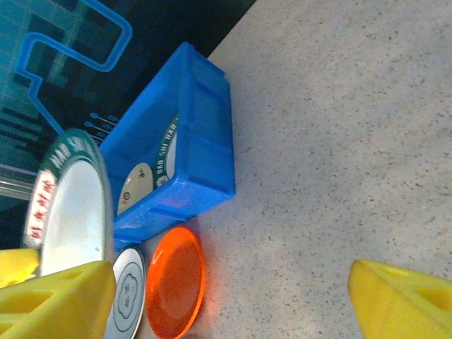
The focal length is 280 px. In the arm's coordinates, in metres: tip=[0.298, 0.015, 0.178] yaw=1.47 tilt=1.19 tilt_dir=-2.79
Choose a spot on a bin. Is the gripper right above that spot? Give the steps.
Bin: pixel (198, 141)
Spot straight below the gripper: (411, 302)
Offset right in the image ≈ -0.156 m
Offset up in the image ≈ 0.186 m
Image right, in the arm's axes = (cos(yaw), sin(yaw)) = (cos(1.47), sin(1.47)) = (0.101, 0.995)
Image up, in the arm's axes = (-sin(yaw), cos(yaw)) = (-0.995, 0.101)
Move = offset right × image right + offset up × image up = -0.156 × (0.101, 0.995) + 0.186 × (-0.995, 0.101) = (-0.201, -0.136) m
Target = tip + move = (0.298, 0.015) + (-0.201, -0.136) = (0.097, -0.121) m
Length of the move = √((-0.201)² + (-0.136)²) = 0.243 m
Lined up (within 0.02 m)? 0.243 ≥ 0.02, so no
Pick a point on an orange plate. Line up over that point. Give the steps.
Orange plate: pixel (176, 282)
Spot straight below the gripper: (411, 302)
Offset right in the image ≈ -0.296 m
Offset up in the image ≈ 0.046 m
Image right, in the arm's axes = (cos(yaw), sin(yaw)) = (cos(1.47), sin(1.47)) = (0.101, 0.995)
Image up, in the arm's axes = (-sin(yaw), cos(yaw)) = (-0.995, 0.101)
Move = offset right × image right + offset up × image up = -0.296 × (0.101, 0.995) + 0.046 × (-0.995, 0.101) = (-0.076, -0.290) m
Target = tip + move = (0.298, 0.015) + (-0.076, -0.290) = (0.222, -0.275) m
Length of the move = √((-0.076)² + (-0.290)²) = 0.300 m
Lined up to begin with (within 0.02 m)? 0.300 ≥ 0.02, so no
